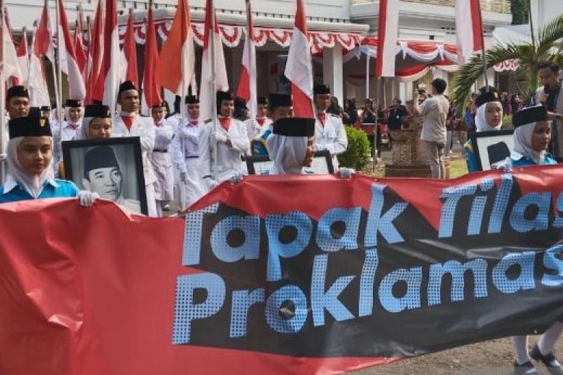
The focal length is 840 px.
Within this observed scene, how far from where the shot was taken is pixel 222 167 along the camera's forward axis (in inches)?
408

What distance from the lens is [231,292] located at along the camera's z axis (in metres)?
4.59

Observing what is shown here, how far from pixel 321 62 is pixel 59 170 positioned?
18416 mm

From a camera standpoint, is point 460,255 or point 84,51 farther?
point 84,51

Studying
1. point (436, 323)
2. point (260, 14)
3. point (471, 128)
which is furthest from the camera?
point (260, 14)

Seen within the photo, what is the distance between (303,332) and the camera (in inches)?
182

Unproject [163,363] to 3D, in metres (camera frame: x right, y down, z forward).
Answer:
(-0.60, 0.91, 4.36)

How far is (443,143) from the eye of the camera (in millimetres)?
14224

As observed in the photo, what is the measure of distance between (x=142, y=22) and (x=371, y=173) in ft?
24.6

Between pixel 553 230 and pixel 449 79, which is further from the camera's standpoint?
pixel 449 79

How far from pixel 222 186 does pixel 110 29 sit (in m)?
5.09

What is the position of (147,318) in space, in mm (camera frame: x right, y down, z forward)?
(-688, 673, 4364)

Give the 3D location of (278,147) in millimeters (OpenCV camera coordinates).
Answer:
(-18, -256, 5306)

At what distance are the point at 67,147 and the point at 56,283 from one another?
7.95ft

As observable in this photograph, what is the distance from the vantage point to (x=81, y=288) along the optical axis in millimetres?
4220

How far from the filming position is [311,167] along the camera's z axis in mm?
6213

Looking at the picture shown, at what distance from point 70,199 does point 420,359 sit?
9.88 feet

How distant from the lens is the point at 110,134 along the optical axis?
7993 mm

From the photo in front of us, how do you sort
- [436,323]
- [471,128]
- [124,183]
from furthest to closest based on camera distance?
[471,128], [124,183], [436,323]

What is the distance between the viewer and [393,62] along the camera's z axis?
26.1 feet

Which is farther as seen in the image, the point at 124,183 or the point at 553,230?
the point at 124,183

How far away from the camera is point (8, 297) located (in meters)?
4.07

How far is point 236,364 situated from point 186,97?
24.3ft
